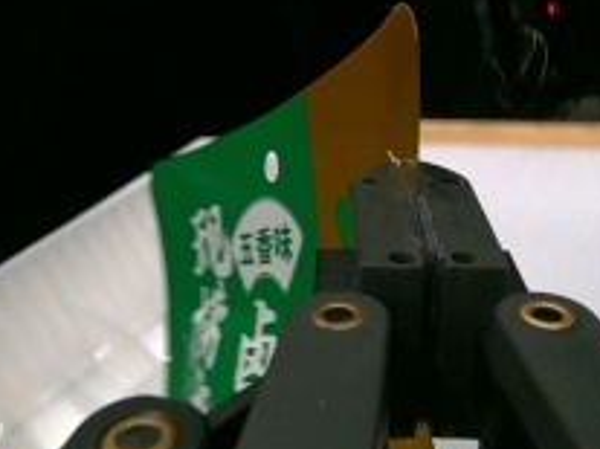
The distance from the camera to point (502, 131) comes out to 0.572 metres.
The distance from the camera to point (337, 415) comes out to 0.058 metres.
The distance from the camera to point (569, 33) comes out to 1.934 metres.
The distance from the camera to point (15, 282) comes out to 0.410 metres.
